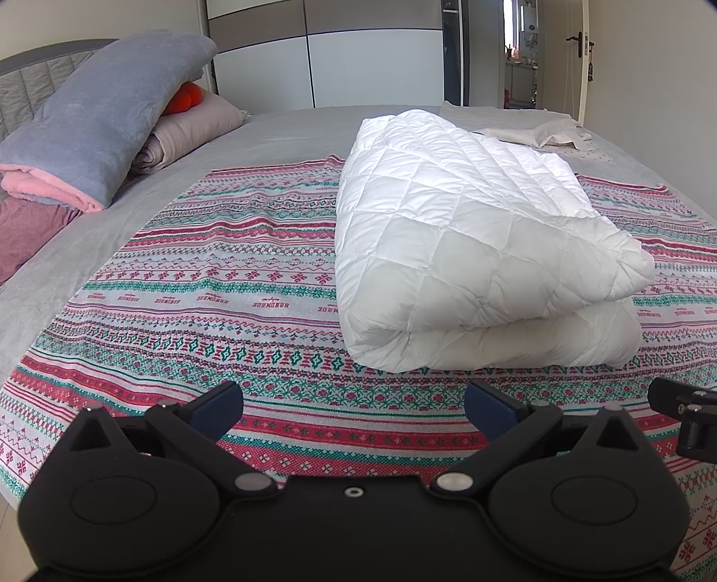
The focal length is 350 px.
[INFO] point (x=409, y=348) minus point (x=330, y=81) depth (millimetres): -1701
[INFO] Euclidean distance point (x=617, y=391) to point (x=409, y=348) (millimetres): 187
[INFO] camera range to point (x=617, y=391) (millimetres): 216
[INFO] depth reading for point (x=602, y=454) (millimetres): 54
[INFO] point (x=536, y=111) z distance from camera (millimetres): 1221
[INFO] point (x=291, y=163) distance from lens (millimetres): 741
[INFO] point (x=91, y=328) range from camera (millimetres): 315
